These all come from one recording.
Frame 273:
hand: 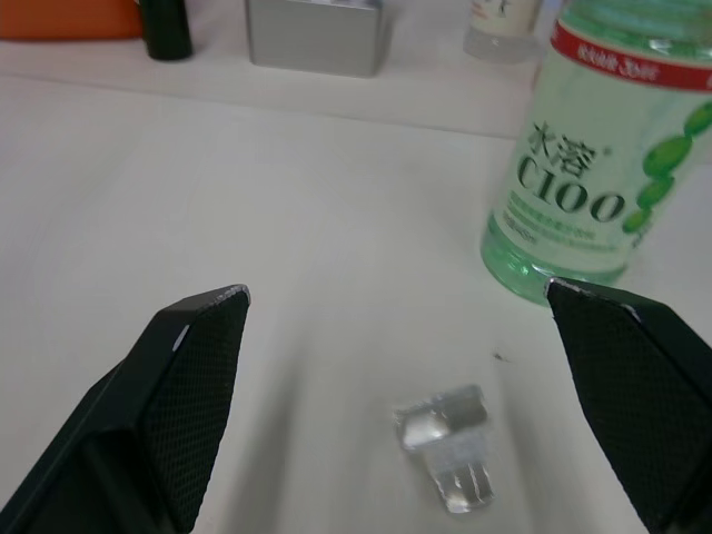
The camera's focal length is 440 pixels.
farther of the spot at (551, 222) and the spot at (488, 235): the spot at (488, 235)
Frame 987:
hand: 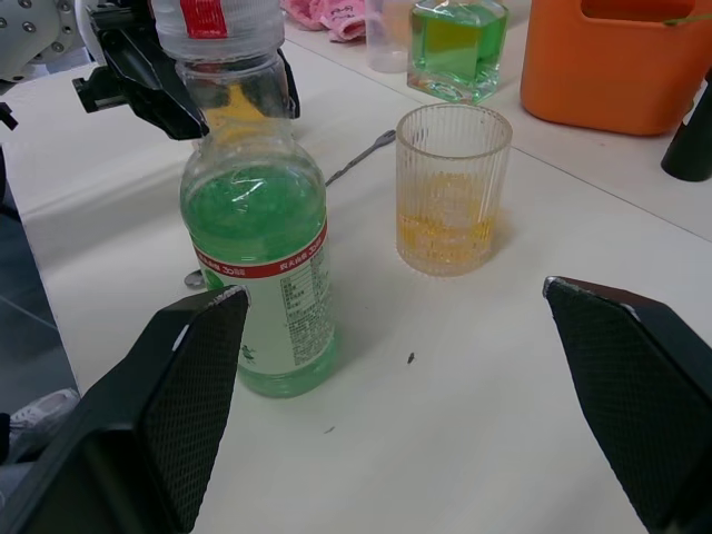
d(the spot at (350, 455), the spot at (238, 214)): 13.4 cm
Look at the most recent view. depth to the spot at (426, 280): 30.3 cm
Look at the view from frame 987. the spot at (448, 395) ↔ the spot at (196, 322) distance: 19.4 cm
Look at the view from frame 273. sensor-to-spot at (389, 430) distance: 14.0 cm
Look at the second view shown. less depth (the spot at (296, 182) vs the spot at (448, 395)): the spot at (296, 182)
